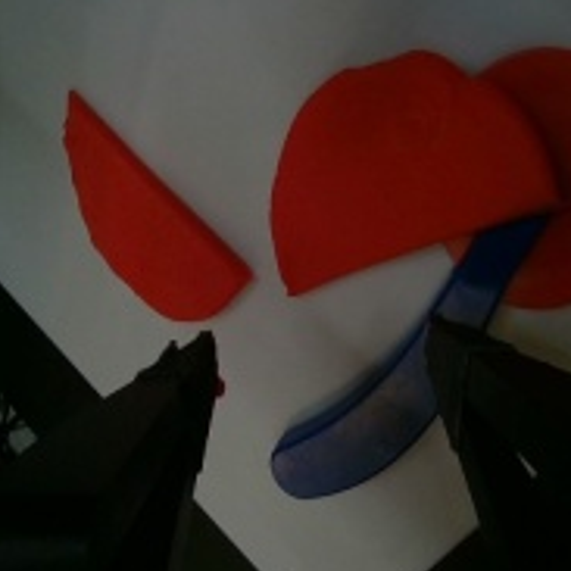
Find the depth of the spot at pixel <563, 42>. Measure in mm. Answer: 127
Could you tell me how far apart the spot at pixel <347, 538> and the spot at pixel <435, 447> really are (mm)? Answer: 67
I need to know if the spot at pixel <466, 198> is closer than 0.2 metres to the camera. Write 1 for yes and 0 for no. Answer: 1
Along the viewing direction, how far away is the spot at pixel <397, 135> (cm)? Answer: 15.5
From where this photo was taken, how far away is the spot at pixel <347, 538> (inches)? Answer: 9.1
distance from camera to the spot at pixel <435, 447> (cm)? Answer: 18.8
